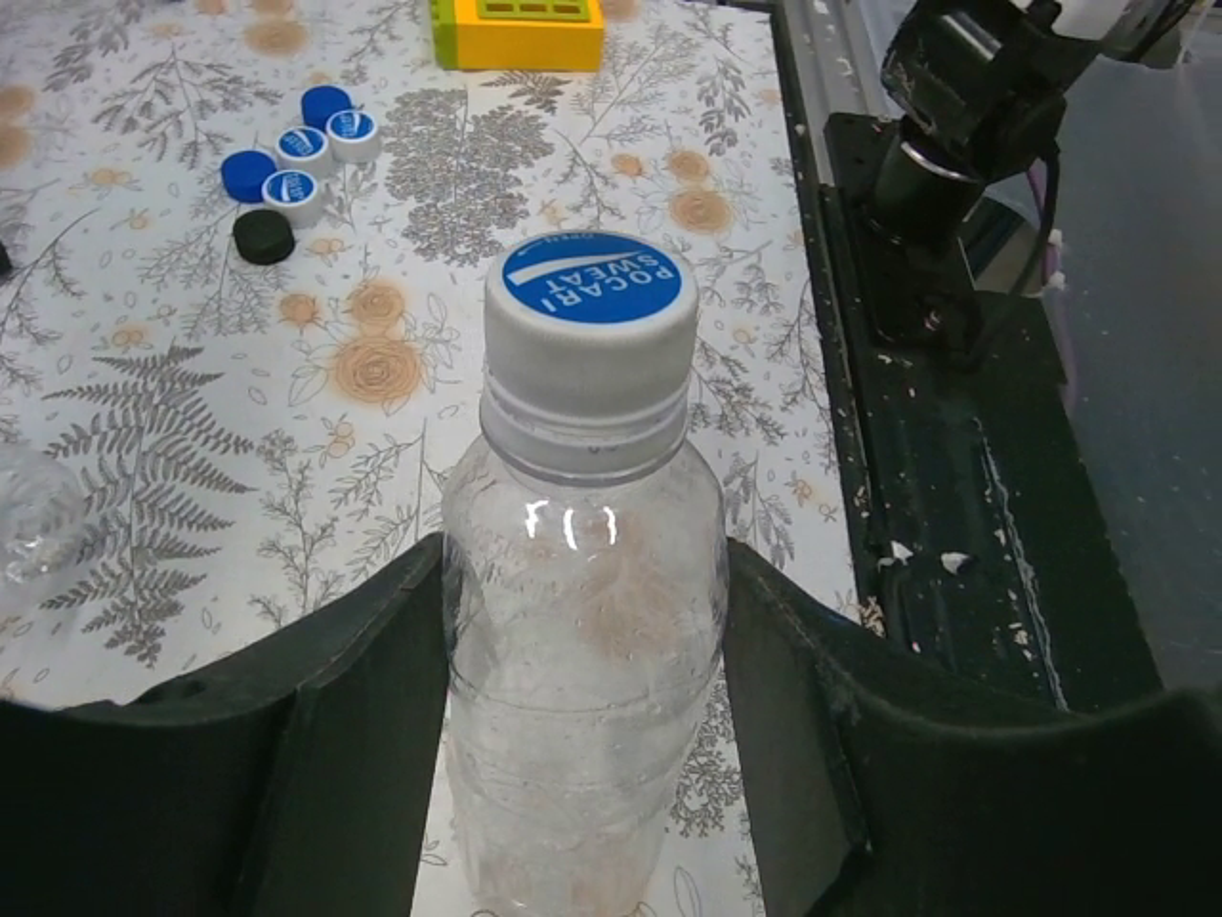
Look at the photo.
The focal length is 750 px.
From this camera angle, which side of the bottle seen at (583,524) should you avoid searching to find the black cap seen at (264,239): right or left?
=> Right.
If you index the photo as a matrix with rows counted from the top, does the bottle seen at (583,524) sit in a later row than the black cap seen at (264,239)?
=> Yes.
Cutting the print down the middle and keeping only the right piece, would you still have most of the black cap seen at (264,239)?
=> No.
